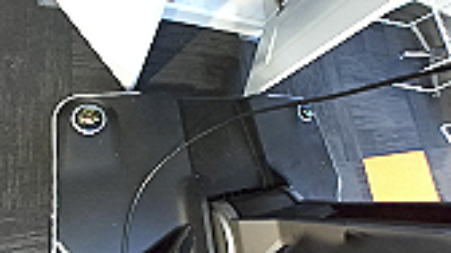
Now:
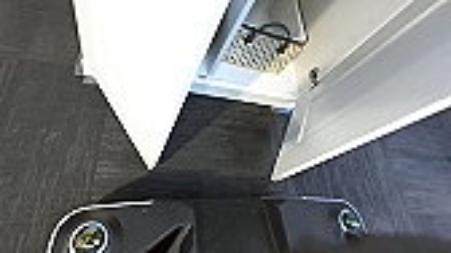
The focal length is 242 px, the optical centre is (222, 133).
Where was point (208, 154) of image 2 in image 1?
[179, 78]
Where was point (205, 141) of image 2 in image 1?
[176, 66]
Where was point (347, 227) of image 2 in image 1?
[303, 116]
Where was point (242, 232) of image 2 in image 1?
[218, 125]
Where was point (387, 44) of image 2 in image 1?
out of view
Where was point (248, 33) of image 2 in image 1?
out of view
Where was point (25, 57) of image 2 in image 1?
out of view
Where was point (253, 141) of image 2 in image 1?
[221, 66]
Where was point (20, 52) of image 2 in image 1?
out of view
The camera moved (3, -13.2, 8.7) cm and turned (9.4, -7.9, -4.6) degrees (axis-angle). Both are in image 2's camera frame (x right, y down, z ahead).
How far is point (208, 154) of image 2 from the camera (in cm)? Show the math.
In image 1: (179, 78)
Lens distortion: small
Corrected for the turn = (179, 78) rotated by (-9.4, 7.9, 4.6) degrees = (216, 117)
Disparity in y = 117 − 154 = -37 px
Pixels from centre = 117 − 133 = -16 px
Depth = (focal length × move down − pixels from centre × move ahead) / disparity = (242 × (-13.2) − (-16) × 8.7) / (-37) = (-3194.4 − (-139.2)) / (-37) = -3055.2 / (-37) = 82.6 cm
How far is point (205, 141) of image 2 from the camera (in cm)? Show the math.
In image 1: (176, 66)
Lens distortion: small
Corrected for the turn = (176, 66) rotated by (-9.4, 7.9, 4.6) degrees = (215, 106)
Disparity in y = 106 − 141 = -35 px
Pixels from centre = 106 − 133 = -27 px
Depth = (focal length × move down − pixels from centre × move ahead) / disparity = (242 × (-13.2) − (-27) × 8.7) / (-35) = (-3194.4 − (-234.9)) / (-35) = -2959.5 / (-35) = 84.6 cm
